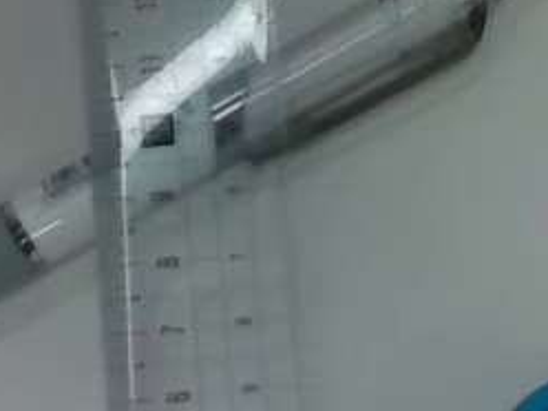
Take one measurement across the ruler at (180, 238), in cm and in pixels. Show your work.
True span ≈ 2.8 cm
Edges: (98, 244), (283, 232)
Span in pixels = √((283 - 98)² + (244 - 232)²) = 185 px
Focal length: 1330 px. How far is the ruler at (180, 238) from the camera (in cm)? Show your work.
Distance = focal length · true span / span in pixels = 1330 · 2.8 / 185 = 20.1 cm
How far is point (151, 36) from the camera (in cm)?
20.9
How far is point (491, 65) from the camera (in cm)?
21.6
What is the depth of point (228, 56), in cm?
20.8
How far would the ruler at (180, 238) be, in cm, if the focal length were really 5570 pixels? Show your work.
Distance = focal length · true span / span in pixels = 5570 · 2.8 / 185 = 84.3 cm
